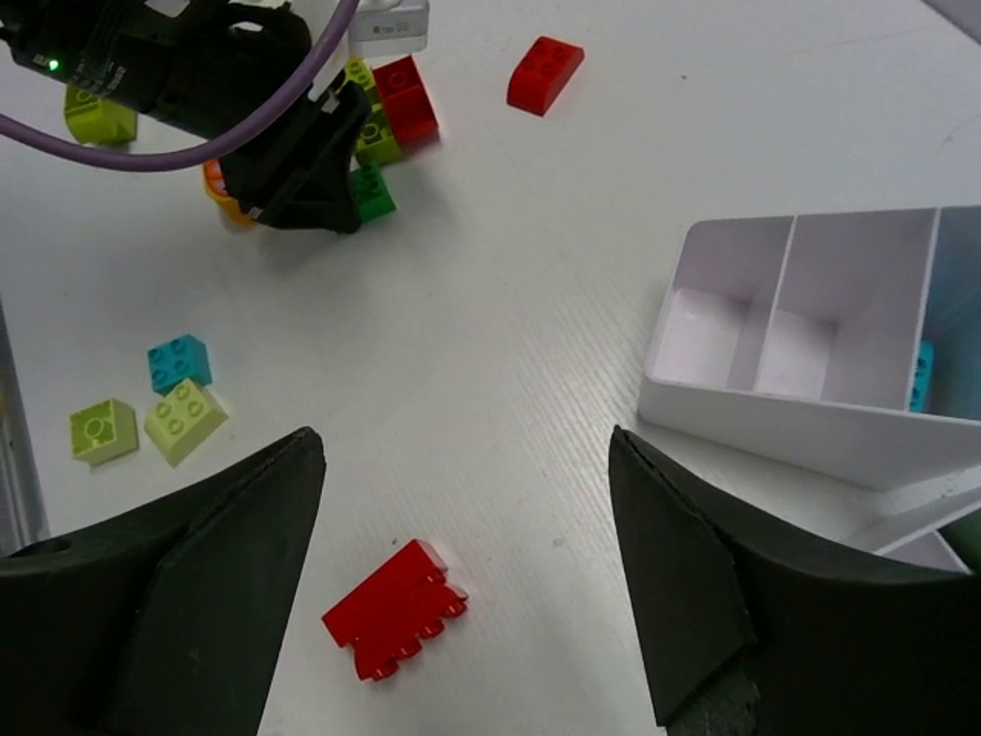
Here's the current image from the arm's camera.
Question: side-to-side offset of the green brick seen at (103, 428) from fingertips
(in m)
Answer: 0.245 metres left.

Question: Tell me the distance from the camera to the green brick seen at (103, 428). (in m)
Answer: ~0.384 metres.

